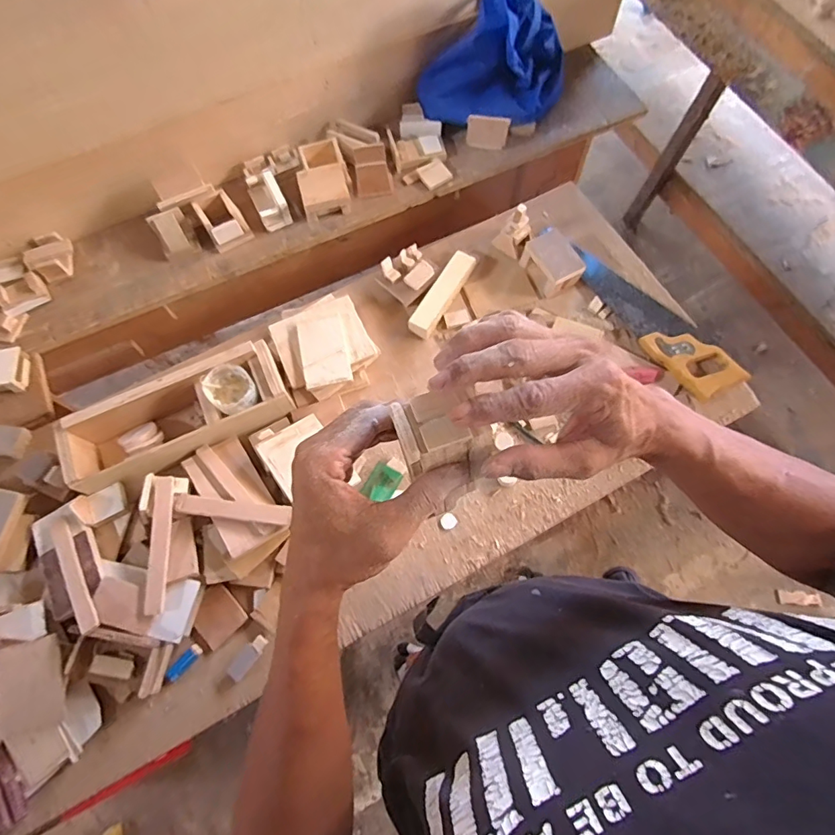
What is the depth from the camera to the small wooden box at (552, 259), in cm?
84.3
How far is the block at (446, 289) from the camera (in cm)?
83.6
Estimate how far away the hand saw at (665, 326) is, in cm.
82.3
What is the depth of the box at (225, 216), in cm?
87.1
